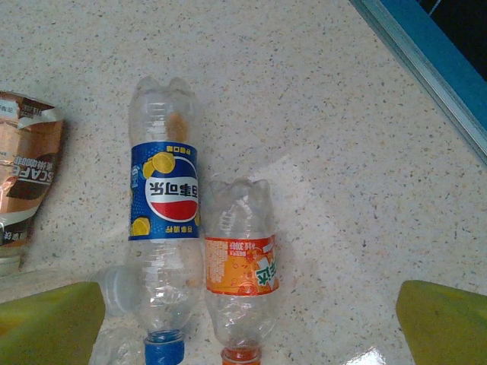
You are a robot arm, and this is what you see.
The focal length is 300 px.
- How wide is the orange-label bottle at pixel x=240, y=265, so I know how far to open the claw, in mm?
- 54 millimeters.
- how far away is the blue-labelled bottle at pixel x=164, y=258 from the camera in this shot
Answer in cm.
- 22.4 centimeters.
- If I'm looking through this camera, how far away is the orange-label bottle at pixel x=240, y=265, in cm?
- 21.6 centimeters.
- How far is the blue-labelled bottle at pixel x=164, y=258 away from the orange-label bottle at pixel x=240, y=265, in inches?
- 2.3 inches.
